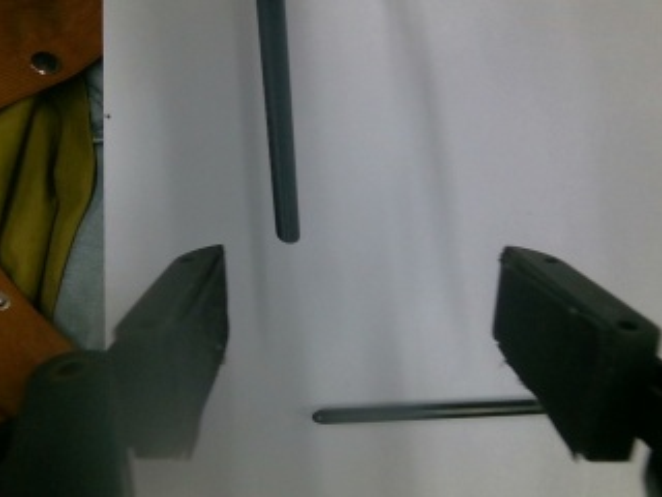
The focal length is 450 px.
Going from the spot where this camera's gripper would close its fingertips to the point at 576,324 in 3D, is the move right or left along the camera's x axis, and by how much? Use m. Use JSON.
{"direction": "right", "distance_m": 0.033}

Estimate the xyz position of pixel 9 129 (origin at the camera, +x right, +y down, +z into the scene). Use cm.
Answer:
(-17.1, -6.3, 23.4)

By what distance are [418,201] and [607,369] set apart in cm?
12.6

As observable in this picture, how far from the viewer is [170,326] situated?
7.0 cm

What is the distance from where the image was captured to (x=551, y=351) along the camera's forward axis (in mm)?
81

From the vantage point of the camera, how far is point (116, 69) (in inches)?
7.63

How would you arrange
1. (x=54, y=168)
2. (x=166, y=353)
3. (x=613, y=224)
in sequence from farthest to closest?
(x=54, y=168) > (x=613, y=224) > (x=166, y=353)

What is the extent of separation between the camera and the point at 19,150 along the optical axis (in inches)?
9.46

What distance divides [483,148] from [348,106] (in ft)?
0.19

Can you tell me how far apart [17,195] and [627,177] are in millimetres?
299

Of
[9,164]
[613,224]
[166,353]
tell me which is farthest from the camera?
[9,164]

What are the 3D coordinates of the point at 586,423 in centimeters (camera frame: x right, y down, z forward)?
(4.1, 2.8, 7.2)

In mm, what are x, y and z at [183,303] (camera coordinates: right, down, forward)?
(-25, 9, 77)

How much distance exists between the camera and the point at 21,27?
9.59 inches

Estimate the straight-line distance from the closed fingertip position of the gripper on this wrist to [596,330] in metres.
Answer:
0.06

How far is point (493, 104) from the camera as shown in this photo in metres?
0.19

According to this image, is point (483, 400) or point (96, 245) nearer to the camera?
point (483, 400)

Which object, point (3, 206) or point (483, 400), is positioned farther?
point (3, 206)

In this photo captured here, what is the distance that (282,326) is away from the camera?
18.9cm

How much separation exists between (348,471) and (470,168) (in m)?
0.14

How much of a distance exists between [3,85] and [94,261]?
4.08 inches

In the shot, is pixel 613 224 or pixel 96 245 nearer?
pixel 613 224

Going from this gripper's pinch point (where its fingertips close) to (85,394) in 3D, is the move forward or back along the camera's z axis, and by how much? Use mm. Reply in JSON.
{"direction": "back", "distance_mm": 54}

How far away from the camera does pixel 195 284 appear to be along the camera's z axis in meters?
0.08

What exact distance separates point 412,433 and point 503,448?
37 millimetres

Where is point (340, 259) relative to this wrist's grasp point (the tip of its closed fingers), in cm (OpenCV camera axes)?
(-0.3, -0.2, 7.6)

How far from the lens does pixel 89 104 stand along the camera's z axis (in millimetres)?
268
